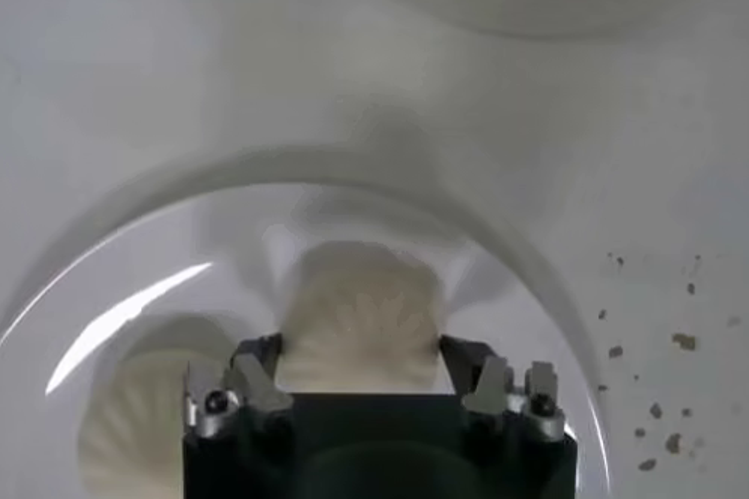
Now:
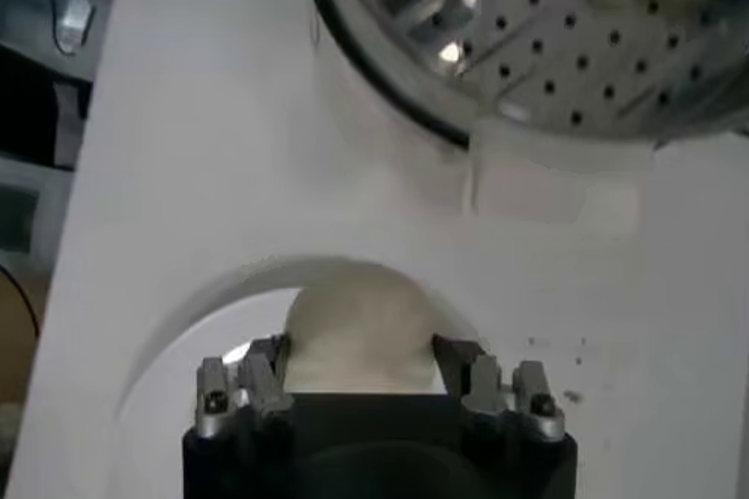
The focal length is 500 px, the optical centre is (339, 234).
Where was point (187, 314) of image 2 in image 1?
[80, 246]
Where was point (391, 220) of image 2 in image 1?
[400, 84]
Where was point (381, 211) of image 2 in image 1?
[383, 70]
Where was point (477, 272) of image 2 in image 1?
[535, 161]
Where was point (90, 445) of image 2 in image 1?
out of view
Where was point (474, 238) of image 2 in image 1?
[528, 108]
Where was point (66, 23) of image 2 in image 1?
out of view
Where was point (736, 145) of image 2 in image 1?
out of view
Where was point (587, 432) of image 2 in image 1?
[706, 393]
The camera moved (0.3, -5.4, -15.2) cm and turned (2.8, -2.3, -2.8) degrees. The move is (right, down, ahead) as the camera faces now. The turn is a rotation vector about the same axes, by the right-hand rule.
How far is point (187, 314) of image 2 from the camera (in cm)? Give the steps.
Same point in image 1: (80, 246)
Lens distortion: small
Corrected for the turn = (80, 246) rotated by (-2.8, 2.3, 2.8) degrees = (104, 258)
Shift in x = 104 - 187 = -83 px
Pixels from centre = 104 - 339 = -235 px
Depth = (focal length * move right - pixels from centre * move ahead) / shift = (500 * 0.3 - (-235) * (-15.2)) / (-83) = (150 - 3572) / (-83) = -3422 / (-83) = 41.2 cm
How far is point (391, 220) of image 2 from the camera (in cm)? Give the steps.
Same point in image 1: (400, 84)
Lens distortion: small
Corrected for the turn = (400, 84) rotated by (-2.8, 2.3, 2.8) degrees = (426, 113)
Shift in y = 113 - 220 = -107 px
Pixels from centre = 113 - 234 = -121 px
Depth = (focal length * move down - pixels from centre * move ahead) / shift = (500 * (-5.4) - (-121) * (-15.2)) / (-107) = (-2700 - 1839.2) / (-107) = -4539.2 / (-107) = 42.4 cm
